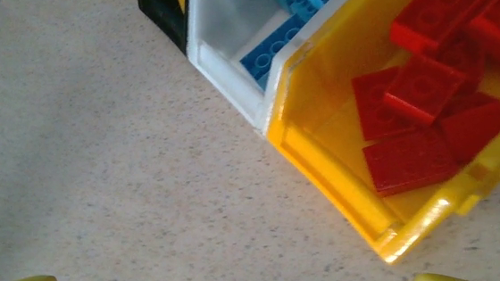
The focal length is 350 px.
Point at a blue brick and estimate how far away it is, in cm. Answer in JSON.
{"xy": [257, 61], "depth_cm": 29.6}
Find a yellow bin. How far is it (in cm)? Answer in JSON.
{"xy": [394, 227], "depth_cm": 18.9}
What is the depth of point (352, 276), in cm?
23.2
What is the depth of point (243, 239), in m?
0.277
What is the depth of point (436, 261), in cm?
21.3
